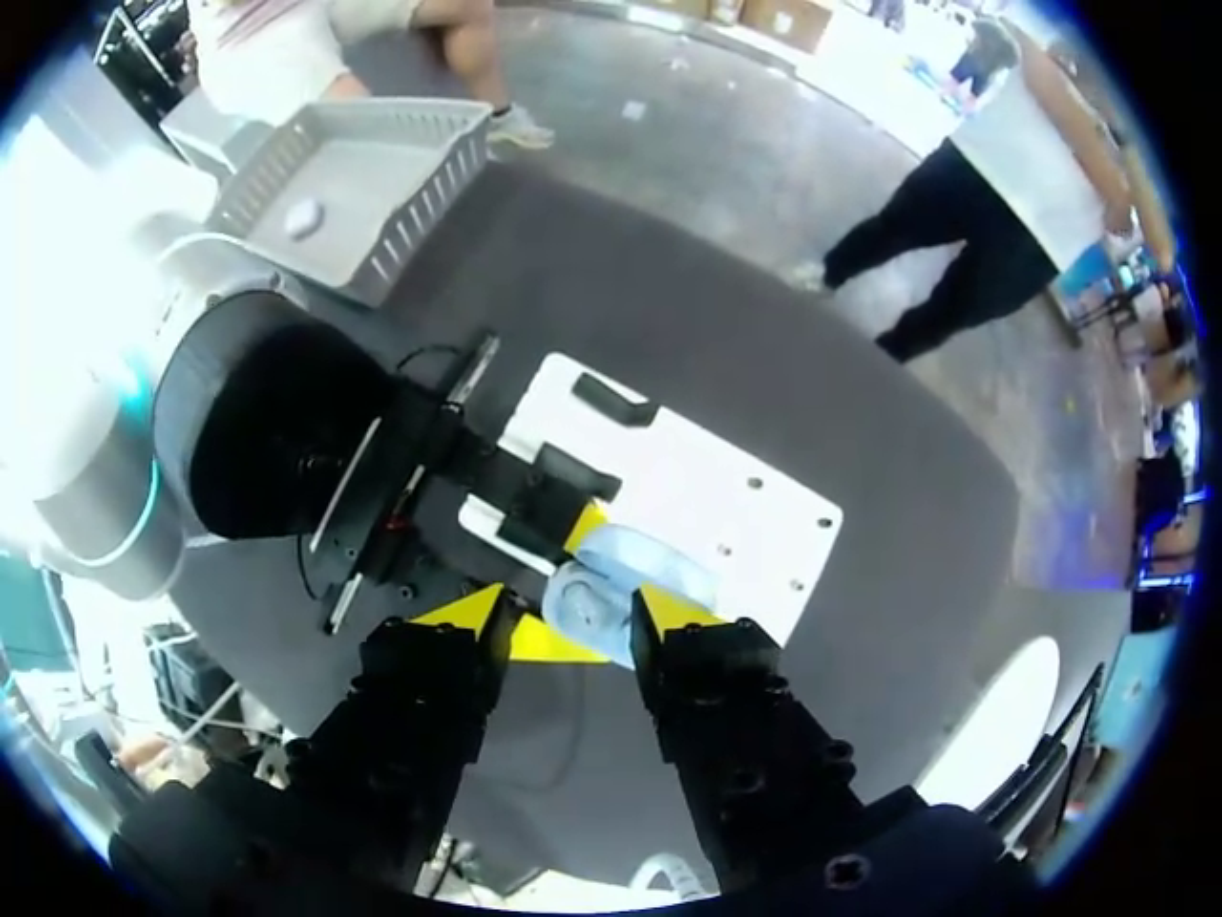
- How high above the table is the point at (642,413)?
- Its height is 0.024 m.
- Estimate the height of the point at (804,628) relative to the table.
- It's 0.000 m up.
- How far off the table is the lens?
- The camera is at 0.314 m.
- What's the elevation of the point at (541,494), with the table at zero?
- Its height is 0.179 m.
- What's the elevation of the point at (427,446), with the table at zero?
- It's 0.189 m up.
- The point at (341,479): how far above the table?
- Its height is 0.196 m.
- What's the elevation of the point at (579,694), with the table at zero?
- Its height is 0.000 m.
